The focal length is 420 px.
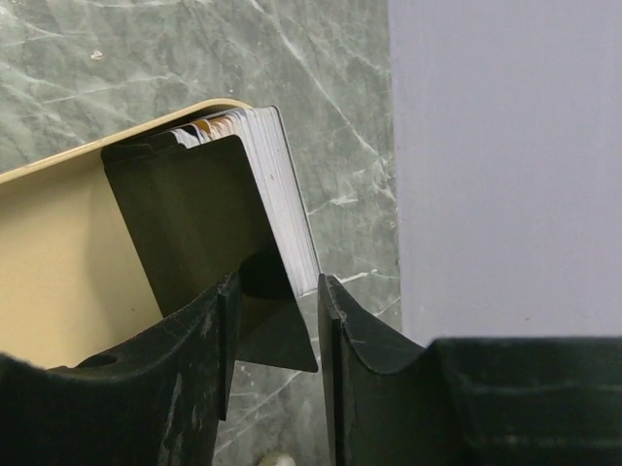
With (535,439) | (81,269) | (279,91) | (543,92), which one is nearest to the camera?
(535,439)

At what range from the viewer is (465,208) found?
1.106 ft

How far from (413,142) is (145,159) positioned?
0.821 feet

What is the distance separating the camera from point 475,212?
0.332 meters

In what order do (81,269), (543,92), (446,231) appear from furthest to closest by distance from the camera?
(446,231), (543,92), (81,269)

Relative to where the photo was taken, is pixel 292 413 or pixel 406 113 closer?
pixel 292 413

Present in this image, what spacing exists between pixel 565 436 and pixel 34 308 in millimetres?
180

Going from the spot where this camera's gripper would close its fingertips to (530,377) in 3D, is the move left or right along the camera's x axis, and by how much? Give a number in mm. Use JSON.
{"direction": "right", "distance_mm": 29}

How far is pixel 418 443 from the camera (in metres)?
0.049

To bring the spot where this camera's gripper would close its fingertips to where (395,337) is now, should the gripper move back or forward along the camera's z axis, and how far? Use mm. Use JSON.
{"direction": "back", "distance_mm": 59}

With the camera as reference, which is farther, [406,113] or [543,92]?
[406,113]

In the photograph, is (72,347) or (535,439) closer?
(535,439)

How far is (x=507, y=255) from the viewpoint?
0.321 metres

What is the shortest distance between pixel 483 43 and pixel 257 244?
0.259m

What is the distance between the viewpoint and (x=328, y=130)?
11.68 inches

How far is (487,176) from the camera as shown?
0.323 meters

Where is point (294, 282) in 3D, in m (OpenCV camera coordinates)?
(-0.006, 0.018, 0.157)

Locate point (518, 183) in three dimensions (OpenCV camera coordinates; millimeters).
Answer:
(150, -36, 310)

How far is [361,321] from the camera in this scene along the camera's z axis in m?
0.099

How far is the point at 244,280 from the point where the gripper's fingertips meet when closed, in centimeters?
2.1

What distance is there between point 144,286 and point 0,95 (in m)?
0.095

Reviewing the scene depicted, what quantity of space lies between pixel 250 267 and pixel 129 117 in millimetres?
93

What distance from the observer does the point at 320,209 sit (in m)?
0.291

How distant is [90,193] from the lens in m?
0.173

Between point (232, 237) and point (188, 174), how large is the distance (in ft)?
0.094

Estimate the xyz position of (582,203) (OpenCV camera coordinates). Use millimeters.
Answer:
(181, -20, 285)

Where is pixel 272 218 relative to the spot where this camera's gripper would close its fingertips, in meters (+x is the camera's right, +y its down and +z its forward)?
(-0.002, -0.023, 0.001)
